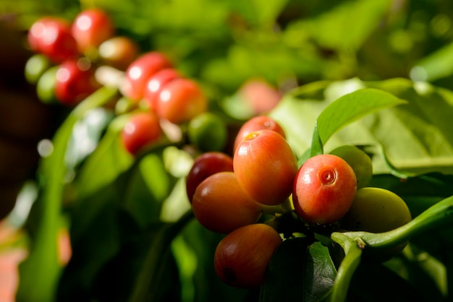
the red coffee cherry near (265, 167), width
It measures about 1.2 centimeters.
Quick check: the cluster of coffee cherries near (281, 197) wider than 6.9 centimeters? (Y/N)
N
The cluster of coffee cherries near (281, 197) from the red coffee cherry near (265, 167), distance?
My estimate is 0.8 centimeters.
